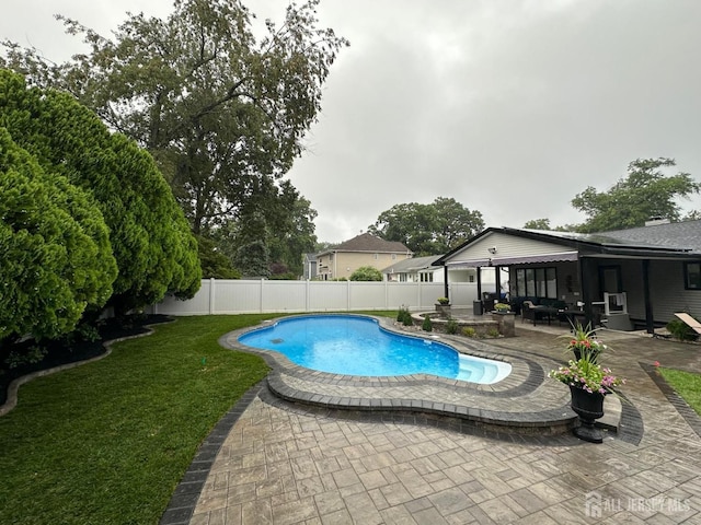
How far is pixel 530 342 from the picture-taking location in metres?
8.46

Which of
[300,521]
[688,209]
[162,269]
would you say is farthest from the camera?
[688,209]

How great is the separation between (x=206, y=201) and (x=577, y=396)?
2026cm

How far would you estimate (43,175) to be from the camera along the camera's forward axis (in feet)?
13.6

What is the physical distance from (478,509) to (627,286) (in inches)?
557

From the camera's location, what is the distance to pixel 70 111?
208 inches

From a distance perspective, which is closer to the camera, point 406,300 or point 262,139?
point 262,139

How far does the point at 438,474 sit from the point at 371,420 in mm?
1275

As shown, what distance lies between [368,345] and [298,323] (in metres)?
4.85

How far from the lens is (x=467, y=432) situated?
3561 mm

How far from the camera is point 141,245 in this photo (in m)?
6.41

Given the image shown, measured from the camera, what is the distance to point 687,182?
86.9 ft

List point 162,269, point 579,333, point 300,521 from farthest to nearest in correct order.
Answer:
point 162,269 → point 579,333 → point 300,521

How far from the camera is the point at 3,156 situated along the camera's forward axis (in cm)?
349

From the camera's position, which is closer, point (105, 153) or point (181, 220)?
point (105, 153)

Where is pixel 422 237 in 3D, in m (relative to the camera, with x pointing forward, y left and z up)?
(43.78, -10.88, 3.74)

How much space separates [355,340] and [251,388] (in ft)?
19.5

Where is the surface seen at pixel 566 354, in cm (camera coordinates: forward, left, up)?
(707, -530, -227)

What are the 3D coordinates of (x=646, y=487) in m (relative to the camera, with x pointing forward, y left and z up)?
(2.56, -2.63, -2.00)

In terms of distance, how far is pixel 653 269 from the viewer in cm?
1141

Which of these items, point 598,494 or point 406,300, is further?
point 406,300

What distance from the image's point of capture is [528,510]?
2281 millimetres

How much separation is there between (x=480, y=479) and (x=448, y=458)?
0.38 metres
